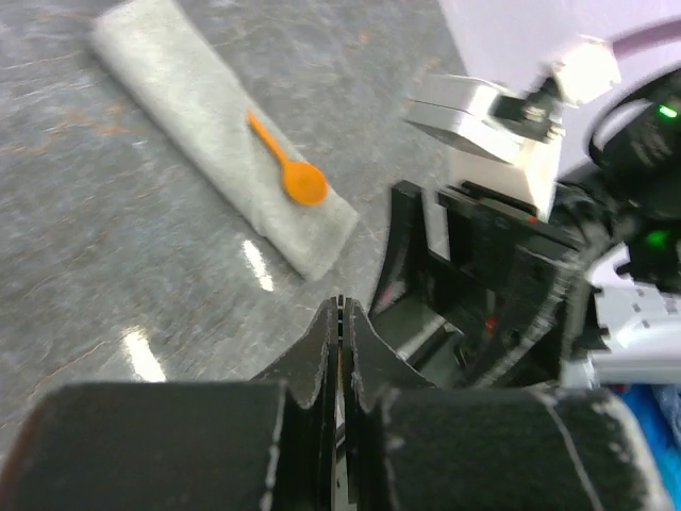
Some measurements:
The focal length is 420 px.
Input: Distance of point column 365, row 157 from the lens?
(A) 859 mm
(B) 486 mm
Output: B
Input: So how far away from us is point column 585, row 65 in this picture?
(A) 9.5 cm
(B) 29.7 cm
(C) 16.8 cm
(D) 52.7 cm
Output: C
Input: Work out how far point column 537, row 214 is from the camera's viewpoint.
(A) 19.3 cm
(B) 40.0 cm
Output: A
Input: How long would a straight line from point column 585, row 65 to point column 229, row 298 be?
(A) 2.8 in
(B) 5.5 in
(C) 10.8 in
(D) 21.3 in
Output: C
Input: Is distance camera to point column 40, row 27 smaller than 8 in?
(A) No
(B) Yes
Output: A
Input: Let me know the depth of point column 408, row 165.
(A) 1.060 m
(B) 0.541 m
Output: B
